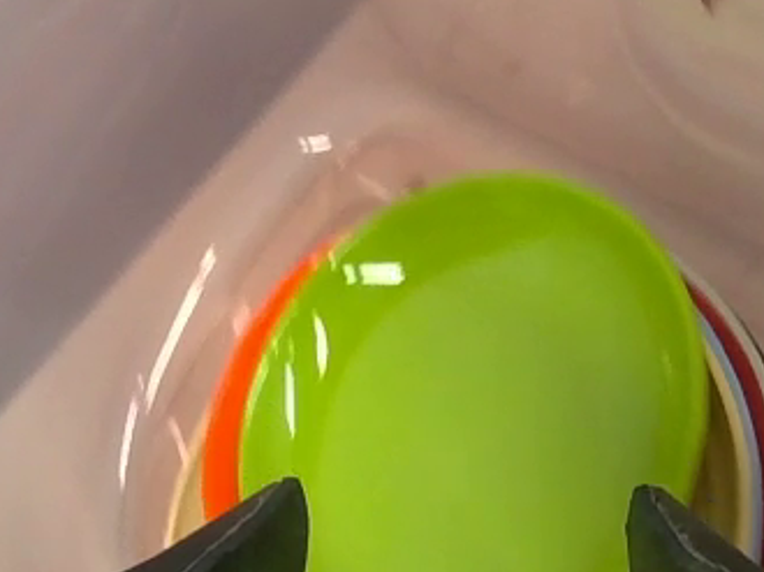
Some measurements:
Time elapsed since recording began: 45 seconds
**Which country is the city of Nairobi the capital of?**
Kenya

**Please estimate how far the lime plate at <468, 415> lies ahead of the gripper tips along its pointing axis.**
8.4 centimeters

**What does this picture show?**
It shows a shiny bright green dish on top of a stack of other colored dishes, with dark gripper fingers at the bottom edge.

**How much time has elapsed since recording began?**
45 seconds

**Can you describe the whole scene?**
A glossy lime-green dish sits on top of a stack, with orange, cream and dark red rims peeking out around it. The surroundings are pale and smooth, with light reflecting off the shiny surfaces. Two dark gripper fingers reach in from the bottom of the frame.

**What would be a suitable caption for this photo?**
A robot gripper reaches over a stack of colorful dishes.

